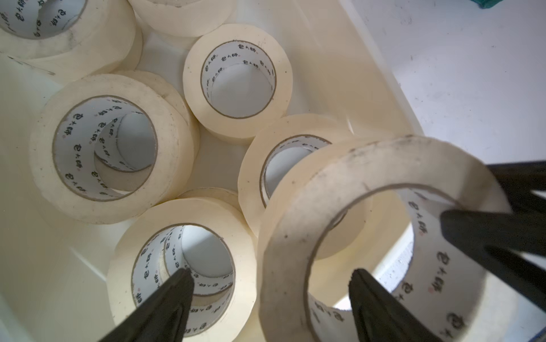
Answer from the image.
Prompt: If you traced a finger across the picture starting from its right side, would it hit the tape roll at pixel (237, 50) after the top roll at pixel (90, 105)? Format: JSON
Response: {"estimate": "no"}

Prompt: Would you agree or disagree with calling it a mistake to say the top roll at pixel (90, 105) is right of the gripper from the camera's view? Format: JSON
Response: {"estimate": "agree"}

